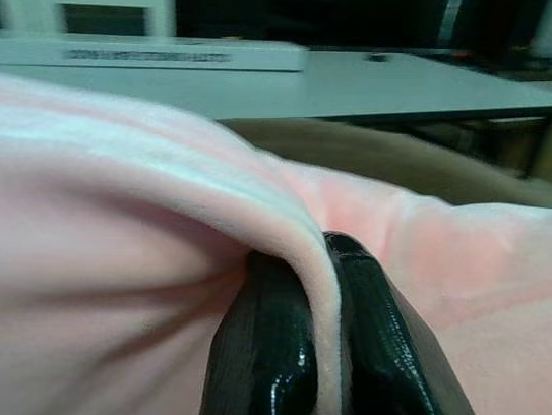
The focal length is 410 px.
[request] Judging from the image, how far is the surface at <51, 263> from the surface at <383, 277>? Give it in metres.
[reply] A string stretched from the surface at <51, 263> to the surface at <383, 277> would measure 0.055 meters.
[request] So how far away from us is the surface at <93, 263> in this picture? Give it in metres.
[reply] The surface at <93, 263> appears at a camera distance of 0.070 meters.
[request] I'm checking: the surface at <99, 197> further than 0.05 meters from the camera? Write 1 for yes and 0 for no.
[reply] 1
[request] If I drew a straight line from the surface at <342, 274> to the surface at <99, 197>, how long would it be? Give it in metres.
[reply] The direct distance between the surface at <342, 274> and the surface at <99, 197> works out to 0.041 meters.
